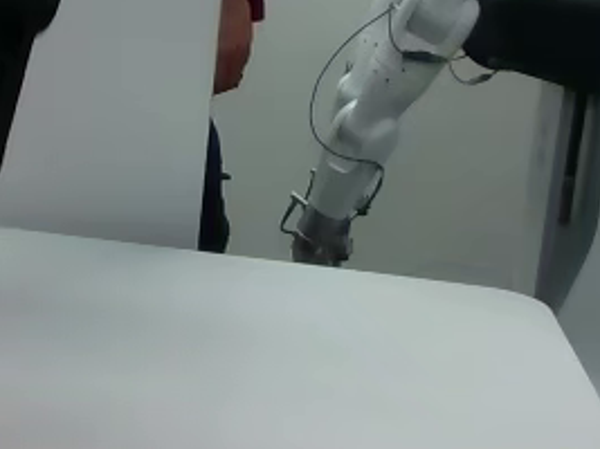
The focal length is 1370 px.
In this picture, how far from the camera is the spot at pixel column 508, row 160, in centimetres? 244.6 centimetres
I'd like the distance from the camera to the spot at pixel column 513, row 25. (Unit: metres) 1.896 metres
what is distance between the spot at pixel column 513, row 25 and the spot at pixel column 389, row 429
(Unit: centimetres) 140.4 centimetres
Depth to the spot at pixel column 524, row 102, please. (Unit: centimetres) 242.0 centimetres
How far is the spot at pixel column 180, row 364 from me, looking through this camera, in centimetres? 60.1 centimetres
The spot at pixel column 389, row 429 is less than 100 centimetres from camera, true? Yep
